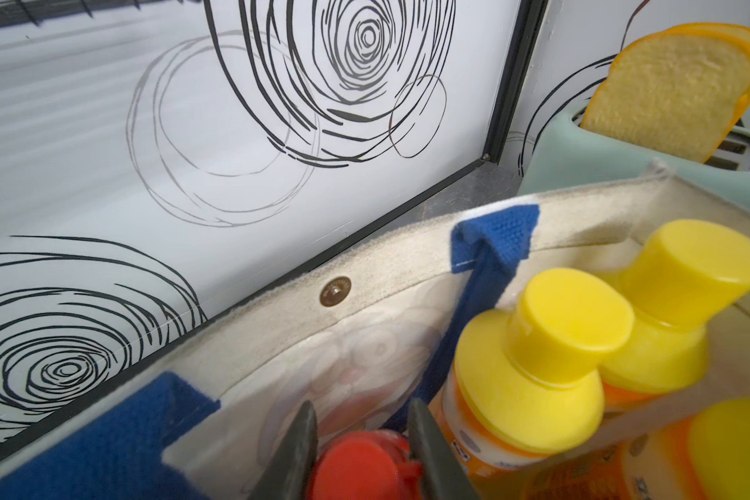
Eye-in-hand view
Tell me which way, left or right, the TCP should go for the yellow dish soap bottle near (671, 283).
Right

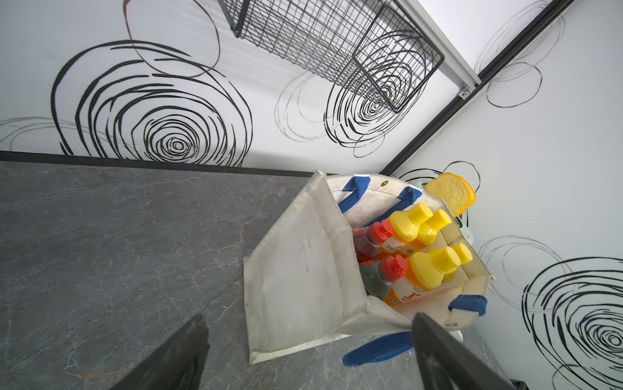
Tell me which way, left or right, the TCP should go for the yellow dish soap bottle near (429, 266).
Right

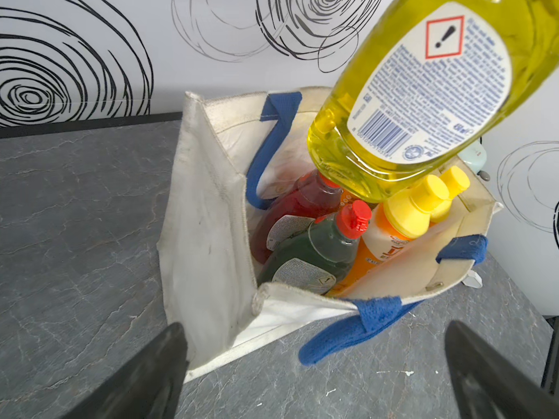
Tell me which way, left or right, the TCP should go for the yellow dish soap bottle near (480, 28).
Right

